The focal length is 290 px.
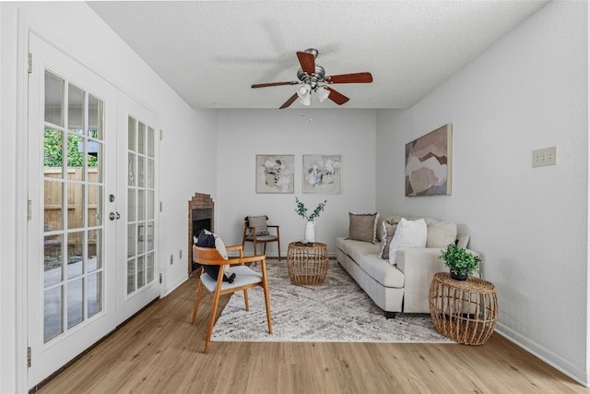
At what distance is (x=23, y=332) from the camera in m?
1.55

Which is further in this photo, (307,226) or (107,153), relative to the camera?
(307,226)

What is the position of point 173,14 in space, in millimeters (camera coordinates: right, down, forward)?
(-856, -1289, 2082)

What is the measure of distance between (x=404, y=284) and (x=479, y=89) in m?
1.92

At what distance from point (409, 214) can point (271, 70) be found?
9.04 feet

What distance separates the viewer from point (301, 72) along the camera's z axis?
8.73 ft

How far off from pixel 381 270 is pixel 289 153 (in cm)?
346

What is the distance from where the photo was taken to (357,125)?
5766 millimetres

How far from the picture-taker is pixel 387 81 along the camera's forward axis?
3.27m

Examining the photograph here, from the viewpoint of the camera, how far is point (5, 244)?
147cm

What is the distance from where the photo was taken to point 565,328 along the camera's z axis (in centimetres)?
185

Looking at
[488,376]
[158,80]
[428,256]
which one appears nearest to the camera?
[488,376]

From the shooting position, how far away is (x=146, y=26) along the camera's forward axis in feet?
7.34

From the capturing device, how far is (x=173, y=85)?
3.40 meters

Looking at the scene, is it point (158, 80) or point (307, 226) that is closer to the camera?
point (158, 80)

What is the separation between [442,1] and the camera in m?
1.94

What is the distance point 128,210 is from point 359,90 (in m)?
2.80

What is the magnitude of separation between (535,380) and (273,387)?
158 centimetres

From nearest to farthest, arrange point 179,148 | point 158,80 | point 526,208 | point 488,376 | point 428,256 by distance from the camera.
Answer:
point 488,376 → point 526,208 → point 428,256 → point 158,80 → point 179,148

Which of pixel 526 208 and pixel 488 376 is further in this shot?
pixel 526 208

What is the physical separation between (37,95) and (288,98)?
8.67ft

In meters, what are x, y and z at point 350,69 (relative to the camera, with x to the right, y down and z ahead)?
(0.56, -1.29, 2.99)

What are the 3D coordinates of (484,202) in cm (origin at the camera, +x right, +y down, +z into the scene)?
(170, 5, 265)
